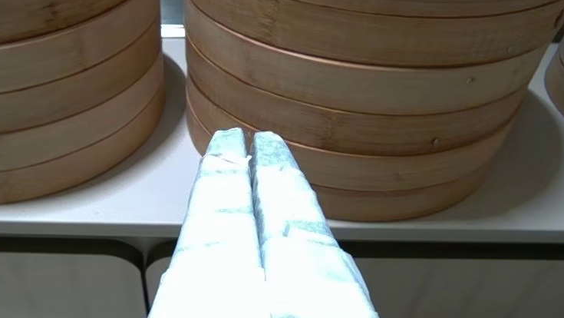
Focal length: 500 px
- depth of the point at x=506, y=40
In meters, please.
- roughly 0.315 m
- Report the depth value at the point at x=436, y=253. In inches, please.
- roughly 16.6 in
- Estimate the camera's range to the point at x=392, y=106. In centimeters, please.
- roughly 33.0 cm
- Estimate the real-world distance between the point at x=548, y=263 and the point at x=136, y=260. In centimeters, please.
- roughly 33.1 cm
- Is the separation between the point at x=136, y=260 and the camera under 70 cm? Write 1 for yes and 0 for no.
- 1
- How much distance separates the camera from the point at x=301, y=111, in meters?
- roughly 0.341 m
